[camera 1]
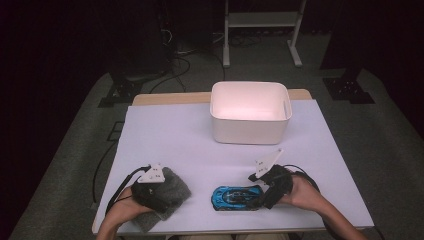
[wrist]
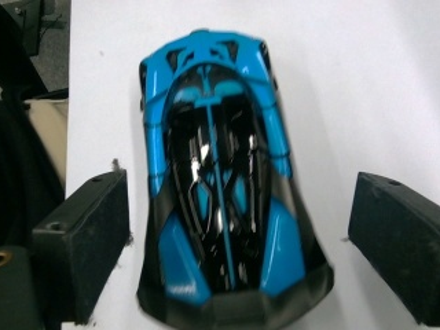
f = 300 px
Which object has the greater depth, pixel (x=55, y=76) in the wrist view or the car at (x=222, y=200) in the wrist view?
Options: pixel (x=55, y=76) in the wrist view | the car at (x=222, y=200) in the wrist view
pixel (x=55, y=76) in the wrist view
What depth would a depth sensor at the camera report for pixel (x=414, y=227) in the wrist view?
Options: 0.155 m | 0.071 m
0.071 m
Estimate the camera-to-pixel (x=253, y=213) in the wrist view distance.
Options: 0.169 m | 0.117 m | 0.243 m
0.117 m
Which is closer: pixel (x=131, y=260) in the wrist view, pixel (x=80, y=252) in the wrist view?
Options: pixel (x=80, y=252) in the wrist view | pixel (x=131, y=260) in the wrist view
pixel (x=80, y=252) in the wrist view
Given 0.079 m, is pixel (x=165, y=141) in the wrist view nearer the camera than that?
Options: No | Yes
No
